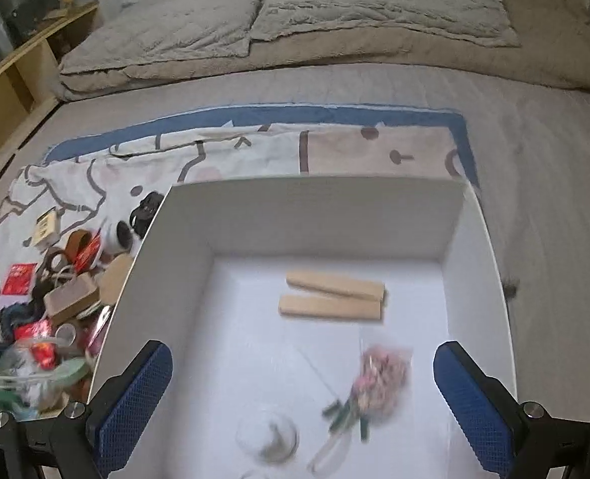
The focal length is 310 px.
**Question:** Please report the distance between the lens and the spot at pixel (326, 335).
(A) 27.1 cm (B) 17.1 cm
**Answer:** (A)

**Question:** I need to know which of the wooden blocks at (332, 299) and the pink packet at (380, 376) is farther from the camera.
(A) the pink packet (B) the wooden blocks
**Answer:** (B)

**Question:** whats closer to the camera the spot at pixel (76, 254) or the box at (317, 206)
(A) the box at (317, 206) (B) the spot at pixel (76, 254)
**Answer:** (A)

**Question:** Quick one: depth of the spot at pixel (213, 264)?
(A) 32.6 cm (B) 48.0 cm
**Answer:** (A)

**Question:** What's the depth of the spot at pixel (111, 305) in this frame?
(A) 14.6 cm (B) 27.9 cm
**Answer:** (B)

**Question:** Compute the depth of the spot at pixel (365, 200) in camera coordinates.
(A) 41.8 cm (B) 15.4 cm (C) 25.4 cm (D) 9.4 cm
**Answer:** (C)

